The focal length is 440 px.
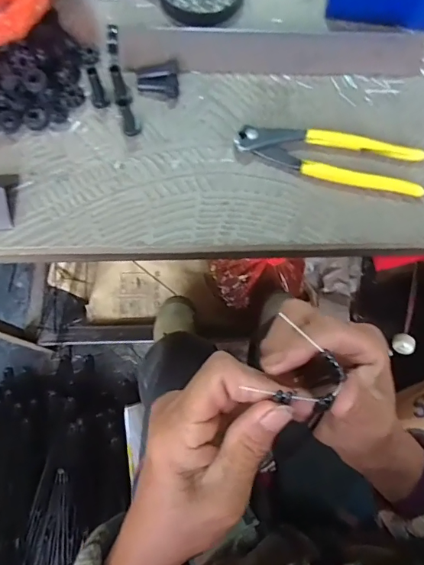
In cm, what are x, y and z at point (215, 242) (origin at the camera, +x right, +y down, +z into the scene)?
(0.3, -3.3, 36.7)

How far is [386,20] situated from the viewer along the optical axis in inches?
16.88

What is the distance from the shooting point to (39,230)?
369mm

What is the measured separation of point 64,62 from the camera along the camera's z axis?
1.301ft

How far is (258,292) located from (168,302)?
0.21 metres

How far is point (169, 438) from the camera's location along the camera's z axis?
20.4 cm

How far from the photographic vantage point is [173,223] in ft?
1.22

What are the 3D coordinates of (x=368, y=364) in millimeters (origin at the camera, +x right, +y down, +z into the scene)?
(88, 46, 247)

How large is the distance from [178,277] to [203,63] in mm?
691

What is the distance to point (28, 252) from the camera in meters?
0.37

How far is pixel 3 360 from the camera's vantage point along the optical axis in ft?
3.82

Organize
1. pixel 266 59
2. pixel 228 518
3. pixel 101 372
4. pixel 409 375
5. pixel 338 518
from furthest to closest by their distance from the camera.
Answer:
pixel 409 375 > pixel 101 372 > pixel 338 518 > pixel 266 59 > pixel 228 518

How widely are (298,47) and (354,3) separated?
0.260 feet

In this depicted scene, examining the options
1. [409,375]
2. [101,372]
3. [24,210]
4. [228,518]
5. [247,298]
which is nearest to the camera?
[228,518]

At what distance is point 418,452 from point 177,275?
0.83 meters

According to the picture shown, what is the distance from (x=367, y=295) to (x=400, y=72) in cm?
87.5

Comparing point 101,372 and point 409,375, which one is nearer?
point 101,372

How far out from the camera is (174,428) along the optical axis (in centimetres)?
20.4

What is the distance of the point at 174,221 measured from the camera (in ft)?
1.22

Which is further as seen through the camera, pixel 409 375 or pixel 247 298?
pixel 409 375

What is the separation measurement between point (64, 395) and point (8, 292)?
1.199 feet

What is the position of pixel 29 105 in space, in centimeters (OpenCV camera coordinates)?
(-15.8, -15.3, 38.9)

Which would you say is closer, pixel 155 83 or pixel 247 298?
pixel 155 83
